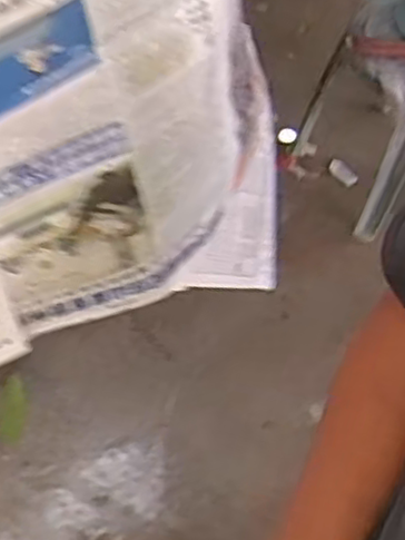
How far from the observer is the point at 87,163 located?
597 millimetres

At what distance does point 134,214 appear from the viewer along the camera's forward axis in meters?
0.66

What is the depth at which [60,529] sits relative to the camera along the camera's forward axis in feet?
4.89

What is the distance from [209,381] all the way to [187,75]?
113.6 cm

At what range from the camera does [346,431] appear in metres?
0.49

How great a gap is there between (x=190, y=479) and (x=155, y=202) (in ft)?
3.37

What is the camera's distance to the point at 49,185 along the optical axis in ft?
1.96

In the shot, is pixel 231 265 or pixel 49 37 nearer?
pixel 49 37

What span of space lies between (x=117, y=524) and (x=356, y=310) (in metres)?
0.73

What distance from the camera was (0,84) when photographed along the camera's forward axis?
50.2cm

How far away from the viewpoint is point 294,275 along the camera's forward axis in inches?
73.56

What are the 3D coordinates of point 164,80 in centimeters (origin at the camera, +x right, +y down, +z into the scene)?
(-3.0, -14.7, 58.7)

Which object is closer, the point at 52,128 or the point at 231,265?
the point at 52,128

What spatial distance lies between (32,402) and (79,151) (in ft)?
3.62

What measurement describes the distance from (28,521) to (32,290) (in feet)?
3.12

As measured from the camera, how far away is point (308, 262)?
6.192 ft

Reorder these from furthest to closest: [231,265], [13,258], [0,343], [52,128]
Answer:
[231,265], [0,343], [13,258], [52,128]

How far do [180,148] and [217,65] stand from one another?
76 millimetres

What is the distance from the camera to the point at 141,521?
4.978 feet

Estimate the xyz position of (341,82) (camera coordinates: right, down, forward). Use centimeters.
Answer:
(36.3, -49.3, 202.2)

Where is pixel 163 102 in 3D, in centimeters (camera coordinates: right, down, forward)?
(-3.1, -13.2, 60.0)

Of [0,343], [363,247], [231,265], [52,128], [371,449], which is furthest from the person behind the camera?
[363,247]

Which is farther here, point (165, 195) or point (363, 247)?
point (363, 247)
